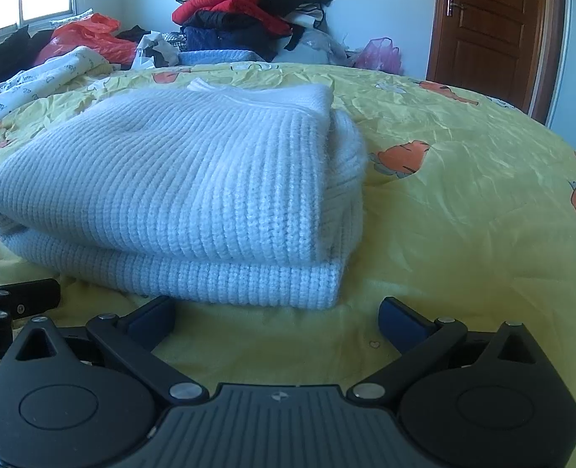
- Less than 0.077 metres from the camera: is that where point (287, 316) is?
- No
- How far from the camera would you say point (57, 293) is in metres? Roughly is fine.
- Roughly 0.13 metres
- Depth comparison between point (464, 112) and point (410, 286): which is farther?
- Point (464, 112)
- Checking: how far is point (220, 42) from my camera right now in metres? Roughly is fine.
- Roughly 1.37 metres
- Is point (280, 234) nearer to the point the photo was taken from than point (505, 297)?
- Yes
- I'm wondering how far point (287, 316) is from point (280, 234). (Unit: metres) Roughly is fine.
- Roughly 0.05 metres
